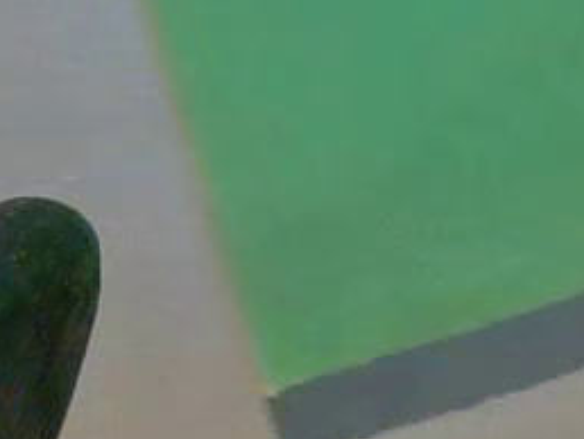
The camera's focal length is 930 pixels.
Of the spot at (512, 415) and the spot at (338, 261), the one with the larger depth is the spot at (512, 415).
Seen from the camera, the spot at (354, 277) lies at a depth of 298 mm.
Out of the spot at (327, 148) and the spot at (245, 381), closest to the camera is the spot at (327, 148).
Comparing how far the spot at (415, 44) and the spot at (87, 238) are from the camera, the farther is the spot at (415, 44).
